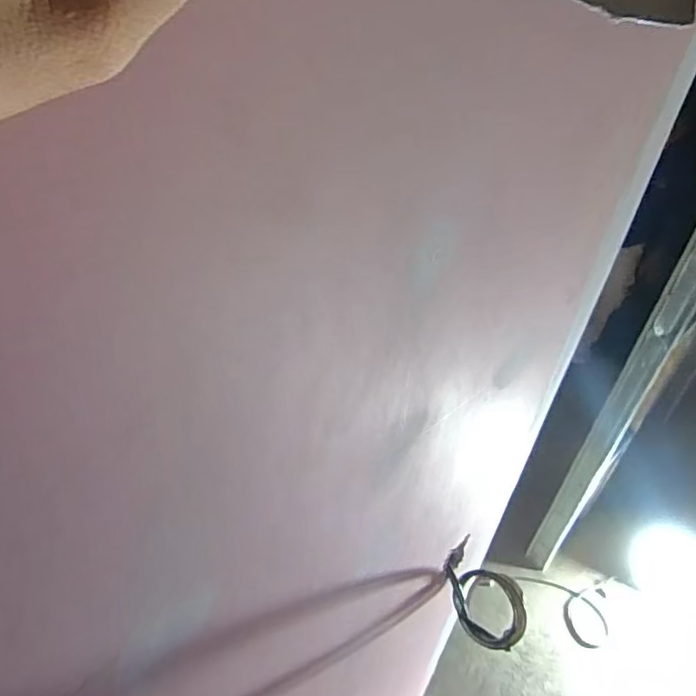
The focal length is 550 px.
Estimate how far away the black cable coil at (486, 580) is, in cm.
83.8
